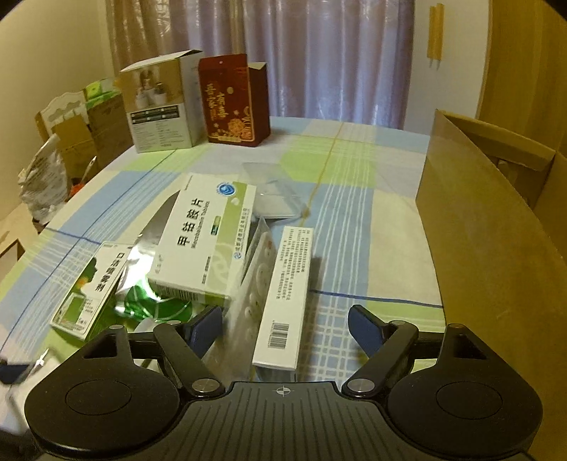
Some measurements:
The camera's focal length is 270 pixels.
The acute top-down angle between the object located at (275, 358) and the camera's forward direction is 10°.
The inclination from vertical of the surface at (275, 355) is 89°.
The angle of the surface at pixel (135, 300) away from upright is 59°.
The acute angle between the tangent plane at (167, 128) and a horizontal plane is 90°.
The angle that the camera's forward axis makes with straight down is 49°.
